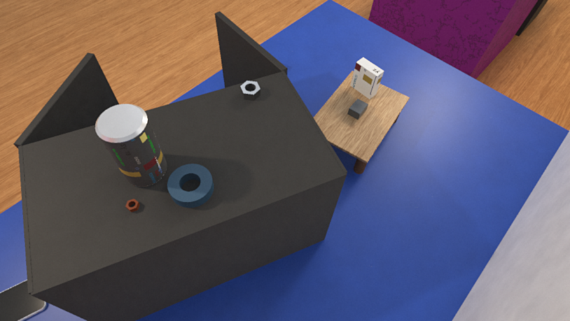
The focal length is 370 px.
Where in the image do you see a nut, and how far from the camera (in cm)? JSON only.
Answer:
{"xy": [130, 203], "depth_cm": 54.4}

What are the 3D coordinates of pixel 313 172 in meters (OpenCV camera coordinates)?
(0.046, 0.019, 0.592)

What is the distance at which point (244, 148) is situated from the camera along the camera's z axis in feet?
2.011

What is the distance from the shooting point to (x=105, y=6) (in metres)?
2.270

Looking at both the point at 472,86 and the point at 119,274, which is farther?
the point at 472,86

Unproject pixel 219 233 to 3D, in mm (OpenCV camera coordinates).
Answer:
(-101, 113, 566)

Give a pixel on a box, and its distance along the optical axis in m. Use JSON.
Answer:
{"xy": [366, 78], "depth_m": 0.926}

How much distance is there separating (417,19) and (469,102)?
826 millimetres

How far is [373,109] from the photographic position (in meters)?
0.946

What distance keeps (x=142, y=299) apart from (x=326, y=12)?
1.086m

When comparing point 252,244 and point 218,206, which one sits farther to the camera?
point 252,244

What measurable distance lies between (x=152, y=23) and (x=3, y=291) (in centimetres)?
183.4

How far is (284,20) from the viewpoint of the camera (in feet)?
7.416

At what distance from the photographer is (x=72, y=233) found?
1.706 ft

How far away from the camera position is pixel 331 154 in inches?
24.11

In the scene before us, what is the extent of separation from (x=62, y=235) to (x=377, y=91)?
2.579 ft

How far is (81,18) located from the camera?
7.205 ft

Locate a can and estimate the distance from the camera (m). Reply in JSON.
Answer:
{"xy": [132, 144], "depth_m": 0.477}

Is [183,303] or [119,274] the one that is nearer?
[119,274]

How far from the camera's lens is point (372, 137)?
35.23 inches
